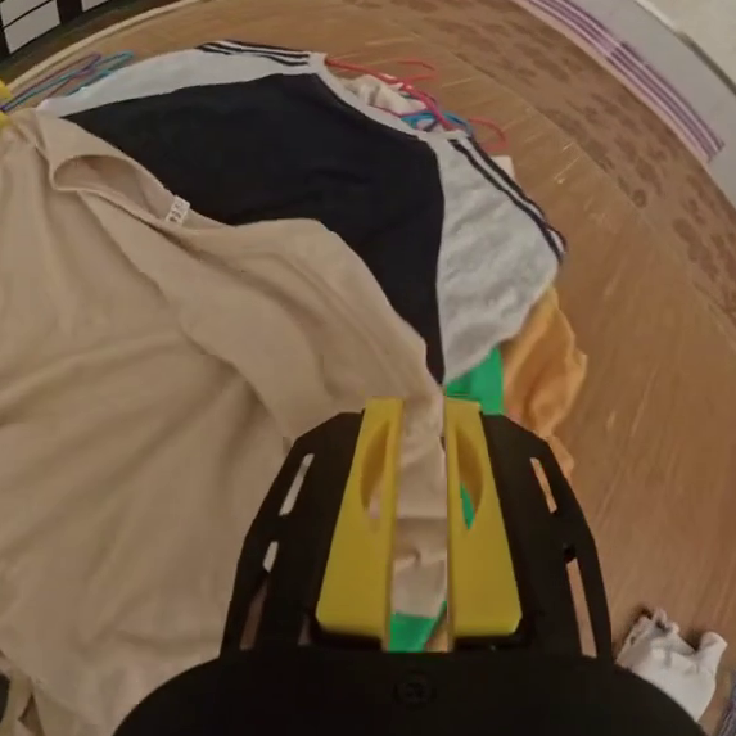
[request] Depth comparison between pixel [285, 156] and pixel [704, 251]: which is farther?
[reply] pixel [704, 251]
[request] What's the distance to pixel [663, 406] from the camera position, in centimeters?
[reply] 41.7
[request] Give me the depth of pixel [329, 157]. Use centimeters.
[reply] 31.6
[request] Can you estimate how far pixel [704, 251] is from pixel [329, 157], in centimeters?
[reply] 93.3
